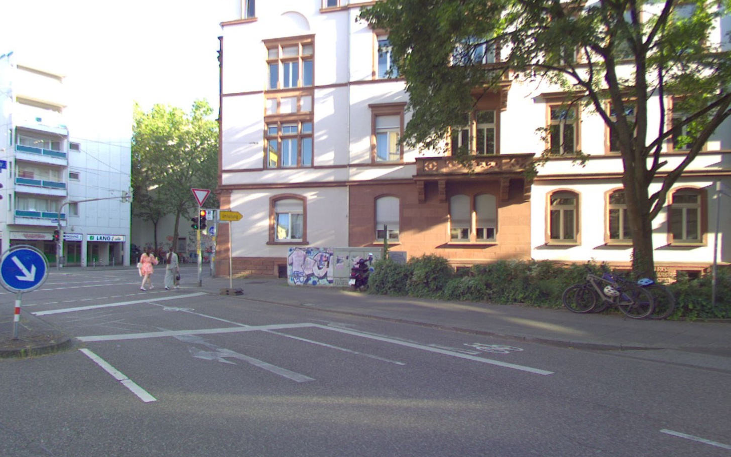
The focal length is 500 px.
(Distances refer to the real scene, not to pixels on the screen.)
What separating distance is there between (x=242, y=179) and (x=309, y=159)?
6095 millimetres

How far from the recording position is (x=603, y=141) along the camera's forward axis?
23240mm

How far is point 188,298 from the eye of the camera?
1657cm

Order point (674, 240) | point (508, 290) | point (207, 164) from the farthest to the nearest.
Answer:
1. point (207, 164)
2. point (674, 240)
3. point (508, 290)

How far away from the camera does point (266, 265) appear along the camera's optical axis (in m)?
25.6

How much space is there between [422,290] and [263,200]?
12450 millimetres

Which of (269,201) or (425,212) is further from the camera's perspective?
(269,201)

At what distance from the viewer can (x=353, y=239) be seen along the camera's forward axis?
2485 centimetres

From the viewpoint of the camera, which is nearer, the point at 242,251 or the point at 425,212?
the point at 425,212

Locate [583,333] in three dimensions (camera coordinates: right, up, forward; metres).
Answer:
(4.11, -1.94, 9.88)

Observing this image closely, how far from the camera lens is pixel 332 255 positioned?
67.5ft

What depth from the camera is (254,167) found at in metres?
26.2

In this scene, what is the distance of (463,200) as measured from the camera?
24.2m

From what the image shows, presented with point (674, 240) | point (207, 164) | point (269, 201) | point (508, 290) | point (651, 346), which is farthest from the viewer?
point (207, 164)

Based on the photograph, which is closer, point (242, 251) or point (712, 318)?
point (712, 318)

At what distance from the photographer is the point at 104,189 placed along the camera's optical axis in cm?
4855

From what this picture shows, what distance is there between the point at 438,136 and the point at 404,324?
10.2 meters

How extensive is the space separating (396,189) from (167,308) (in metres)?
14.0

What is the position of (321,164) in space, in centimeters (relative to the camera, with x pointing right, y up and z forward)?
(-230, 316, 2551)

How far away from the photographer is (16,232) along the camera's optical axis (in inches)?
1636

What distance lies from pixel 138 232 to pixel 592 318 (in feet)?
215

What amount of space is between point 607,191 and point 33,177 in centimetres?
4549

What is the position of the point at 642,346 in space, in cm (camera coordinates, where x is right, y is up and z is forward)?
(455, -192, 872)
